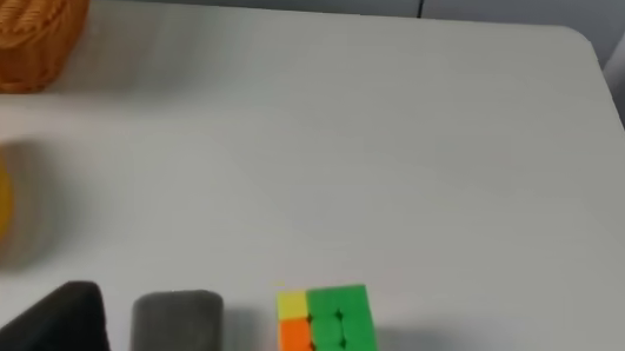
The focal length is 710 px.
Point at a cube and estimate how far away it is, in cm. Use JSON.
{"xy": [326, 340], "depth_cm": 37.2}
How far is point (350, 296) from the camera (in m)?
0.390
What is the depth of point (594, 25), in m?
0.790
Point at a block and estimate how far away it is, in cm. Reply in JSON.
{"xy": [175, 340], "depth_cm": 41.1}
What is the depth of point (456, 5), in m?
0.767
